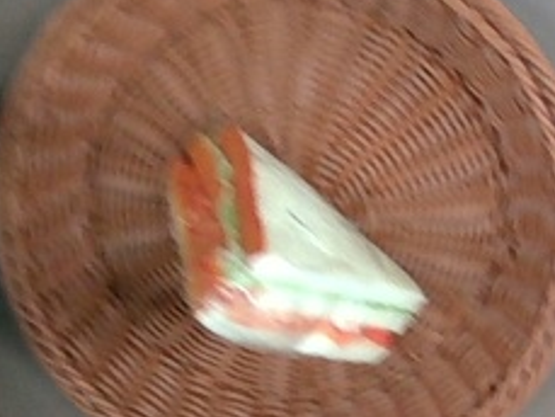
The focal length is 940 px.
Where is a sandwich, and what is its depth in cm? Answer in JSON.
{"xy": [282, 253], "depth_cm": 39.9}
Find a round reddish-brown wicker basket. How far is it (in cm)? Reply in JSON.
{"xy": [427, 54], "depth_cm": 47.5}
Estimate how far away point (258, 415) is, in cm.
52.9
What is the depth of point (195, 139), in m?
0.491
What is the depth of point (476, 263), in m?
0.509
